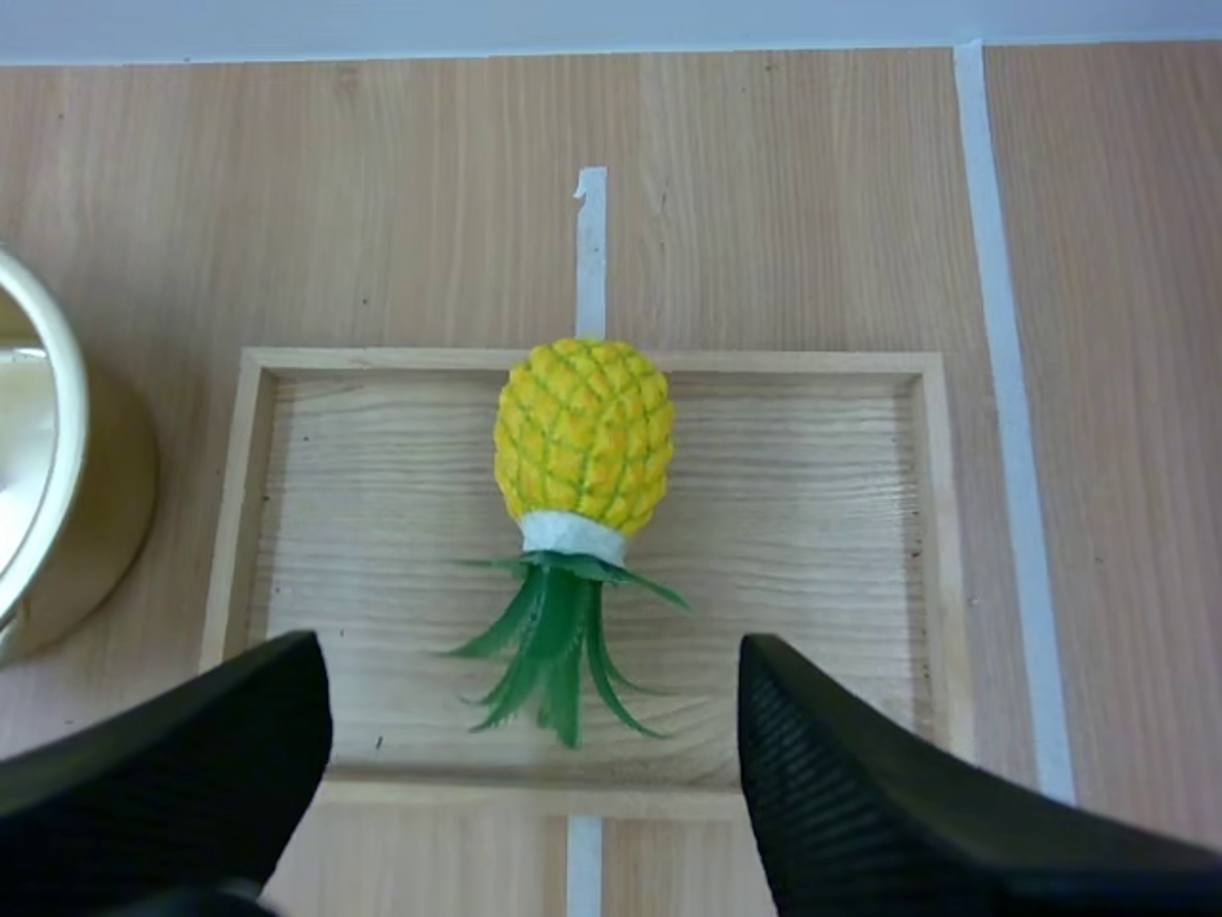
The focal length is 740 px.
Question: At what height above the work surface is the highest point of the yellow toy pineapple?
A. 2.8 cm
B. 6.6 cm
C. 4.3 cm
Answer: B. 6.6 cm

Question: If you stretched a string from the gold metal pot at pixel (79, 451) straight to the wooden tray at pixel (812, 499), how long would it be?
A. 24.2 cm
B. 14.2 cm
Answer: A. 24.2 cm

